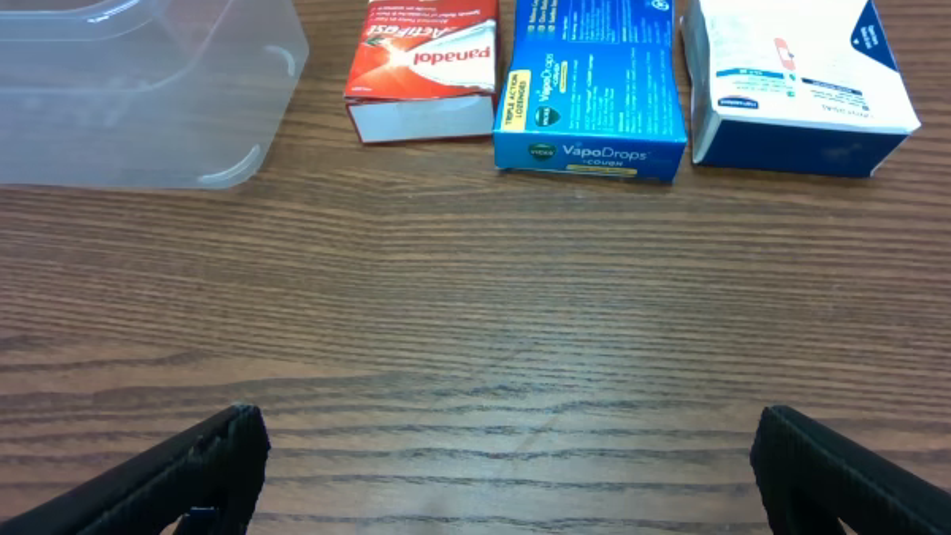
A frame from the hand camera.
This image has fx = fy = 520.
Q: Which side edge of the image, right or left, would the container seen at column 152, row 53 reach first if pushed sideways along the shortest route out? Return JSON.
A: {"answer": "left"}
Q: Hit the container seen at column 152, row 53 sideways toward the nearest side edge of the frame. Which way is that, left or right? Return JSON.
A: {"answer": "left"}
